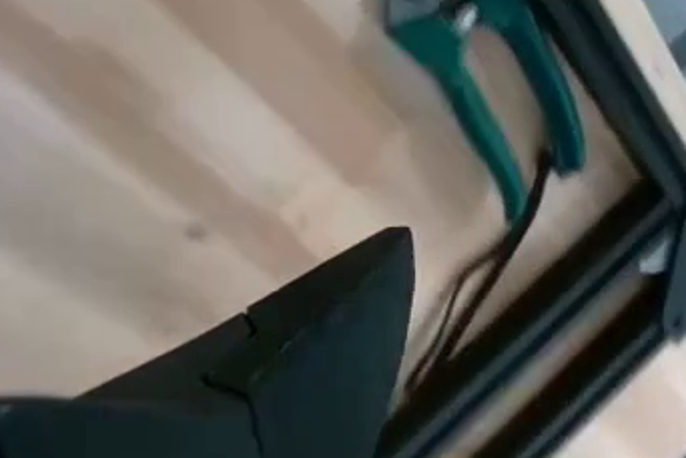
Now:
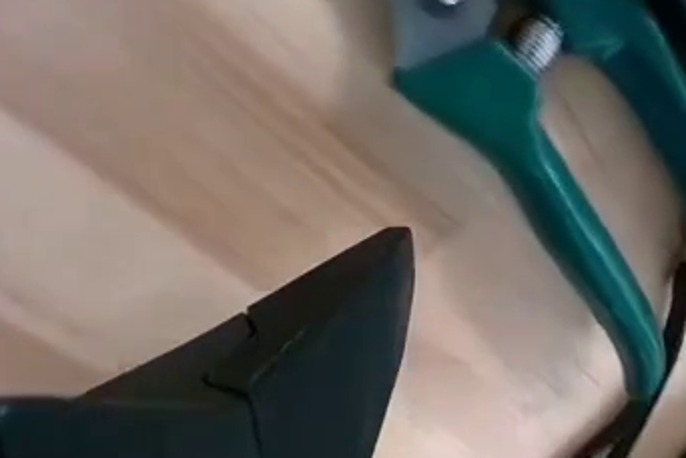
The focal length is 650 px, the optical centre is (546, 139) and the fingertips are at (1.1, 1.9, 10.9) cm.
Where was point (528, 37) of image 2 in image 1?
[460, 13]
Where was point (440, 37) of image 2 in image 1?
[413, 10]
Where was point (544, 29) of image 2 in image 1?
[469, 9]
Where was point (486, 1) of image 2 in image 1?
out of view
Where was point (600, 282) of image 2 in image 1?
[495, 159]
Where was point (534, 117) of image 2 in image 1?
[462, 58]
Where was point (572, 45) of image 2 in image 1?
[483, 18]
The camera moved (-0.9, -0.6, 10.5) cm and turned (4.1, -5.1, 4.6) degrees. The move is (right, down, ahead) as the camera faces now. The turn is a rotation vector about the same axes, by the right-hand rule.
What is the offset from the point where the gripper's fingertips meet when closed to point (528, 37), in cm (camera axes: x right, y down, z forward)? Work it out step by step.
Match in image 1: (460, 13)
Lens distortion: small, but the shift is too small to rely on once the turn is undone
Depth by eye ≈ 11.2 cm
Right of the camera = (x - centre x) · depth / focal length = (528 - 546) · 11.2 / 650 = -0.3 cm
Down from the camera = (y - centre y) · depth / focal length = (37 - 139) · 11.2 / 650 = -1.8 cm
Offset = (right, down, depth) - fingertips = (-0.3, -1.8, 11.2) - (1.1, 1.9, 10.9) = (-1.4, -3.7, 0.3) cm
If I closed now, would that point be between the fingertips? no
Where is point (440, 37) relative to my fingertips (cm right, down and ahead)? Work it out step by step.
Match in image 1: (413, 10)
Lens distortion: small
Corrected for the turn = (413, 10) rotated by (-4.1, 5.1, -4.6) degrees = (466, 68)
Shift in y = 68 - 37 = 31 px
Pixels from centre = 68 - 139 = -71 px
Depth = (focal length · move down - pixels from centre · move ahead) / shift = (650 · (-0.6) - (-71) · 10.5) / 31 = (-390 - (-745.5)) / 31 = 355.5 / 31 = 11.5 cm
Right of the camera = (x - centre x) · depth / focal length = (440 - 546) · 11.5 / 650 = -1.9 cm
Down from the camera = (y - centre y) · depth / focal length = (37 - 139) · 11.5 / 650 = -1.8 cm
Offset = (right, down, depth) - fingertips = (-1.9, -1.8, 11.5) - (1.1, 1.9, 10.9) = (-3.0, -3.7, 0.6) cm
If I closed now, would that point be between the fingertips? no
